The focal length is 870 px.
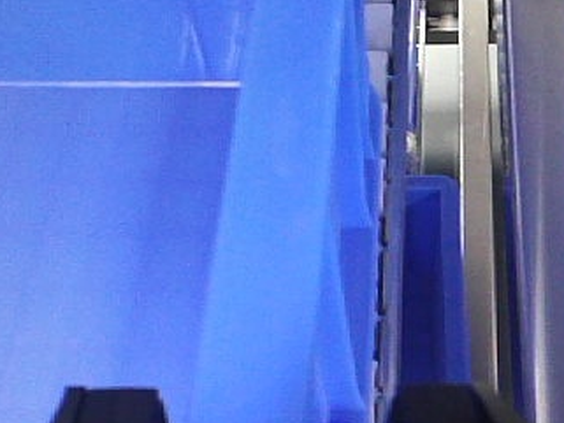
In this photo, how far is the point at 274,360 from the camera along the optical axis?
0.12 meters

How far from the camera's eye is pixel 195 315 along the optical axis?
0.31 meters

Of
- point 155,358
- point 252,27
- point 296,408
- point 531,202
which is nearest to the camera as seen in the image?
point 296,408

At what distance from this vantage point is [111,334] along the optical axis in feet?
0.96

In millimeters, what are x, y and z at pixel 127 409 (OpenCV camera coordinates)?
(-18, 23, 99)

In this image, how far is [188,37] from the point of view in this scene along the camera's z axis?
32.1 centimetres

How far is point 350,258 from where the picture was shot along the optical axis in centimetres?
28.0

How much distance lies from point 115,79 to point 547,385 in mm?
200

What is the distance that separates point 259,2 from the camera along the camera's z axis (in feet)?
0.57

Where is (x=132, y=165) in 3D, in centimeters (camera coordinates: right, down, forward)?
(-5.6, -1.7, 32.6)

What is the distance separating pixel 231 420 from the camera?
0.371ft

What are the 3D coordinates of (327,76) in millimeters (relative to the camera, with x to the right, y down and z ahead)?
(8, -25, 159)

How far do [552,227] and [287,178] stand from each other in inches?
9.19

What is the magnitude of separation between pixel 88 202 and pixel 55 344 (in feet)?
0.18

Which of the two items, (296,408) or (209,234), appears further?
(209,234)

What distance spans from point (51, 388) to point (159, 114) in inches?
4.53

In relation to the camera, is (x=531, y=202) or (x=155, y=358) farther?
(x=531, y=202)

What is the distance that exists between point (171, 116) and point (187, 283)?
7.2 cm

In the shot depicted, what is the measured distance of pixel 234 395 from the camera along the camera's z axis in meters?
0.12

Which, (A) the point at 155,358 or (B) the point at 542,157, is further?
(B) the point at 542,157

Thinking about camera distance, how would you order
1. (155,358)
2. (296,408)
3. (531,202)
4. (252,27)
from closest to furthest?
1. (296,408)
2. (252,27)
3. (155,358)
4. (531,202)

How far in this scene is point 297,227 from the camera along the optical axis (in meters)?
0.14

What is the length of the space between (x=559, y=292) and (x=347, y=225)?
0.10m
